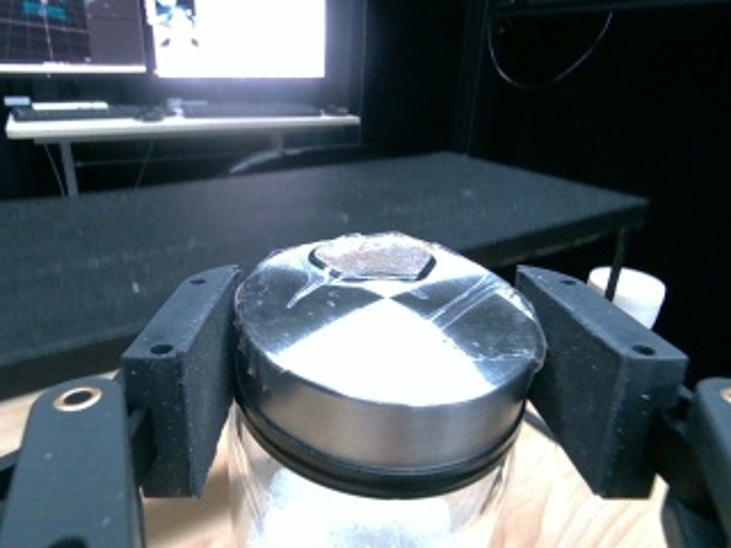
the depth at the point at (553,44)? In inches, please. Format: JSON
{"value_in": 51.1}
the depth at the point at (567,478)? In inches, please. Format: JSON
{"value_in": 12.8}
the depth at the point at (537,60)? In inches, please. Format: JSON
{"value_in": 52.6}
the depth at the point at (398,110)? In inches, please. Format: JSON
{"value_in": 53.1}
